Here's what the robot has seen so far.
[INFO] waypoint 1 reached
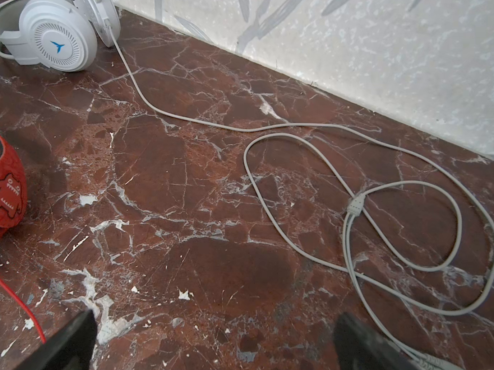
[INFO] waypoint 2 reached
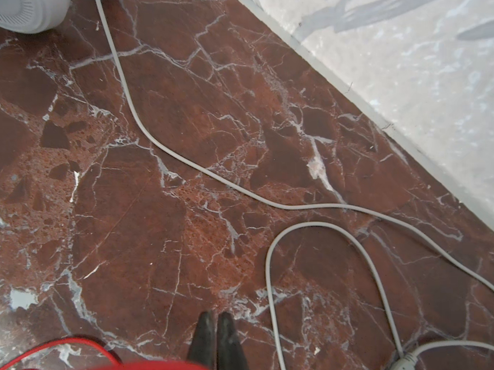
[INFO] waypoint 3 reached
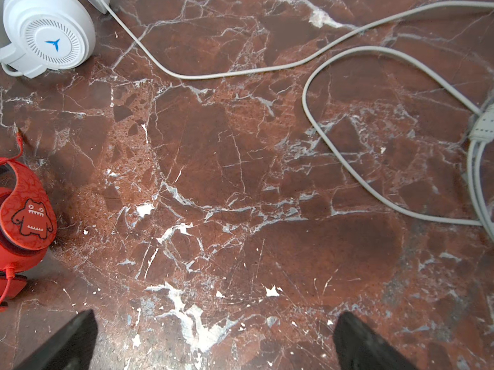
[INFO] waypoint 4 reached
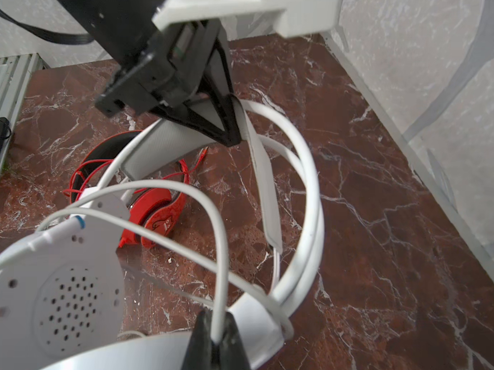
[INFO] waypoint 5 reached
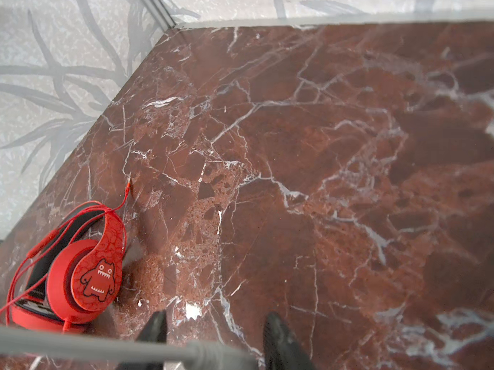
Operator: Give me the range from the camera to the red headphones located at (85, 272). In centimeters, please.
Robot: 24.1 cm.
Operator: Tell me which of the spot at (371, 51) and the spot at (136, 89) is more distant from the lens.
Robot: The spot at (136, 89).
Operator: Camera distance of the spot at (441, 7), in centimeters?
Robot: 29.9 cm.
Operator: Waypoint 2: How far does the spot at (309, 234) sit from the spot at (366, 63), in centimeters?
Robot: 21.5 cm.
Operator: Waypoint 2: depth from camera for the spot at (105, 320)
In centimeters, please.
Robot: 18.3 cm.
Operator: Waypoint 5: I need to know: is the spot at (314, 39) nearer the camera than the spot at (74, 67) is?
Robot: Yes.
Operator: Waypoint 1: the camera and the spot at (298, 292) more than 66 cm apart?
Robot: No.
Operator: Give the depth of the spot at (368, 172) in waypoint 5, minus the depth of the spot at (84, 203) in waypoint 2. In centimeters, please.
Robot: 3.7 cm.
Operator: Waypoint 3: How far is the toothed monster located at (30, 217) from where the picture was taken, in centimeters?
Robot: 21.9 cm.
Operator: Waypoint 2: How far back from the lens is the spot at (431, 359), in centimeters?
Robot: 26.7 cm.
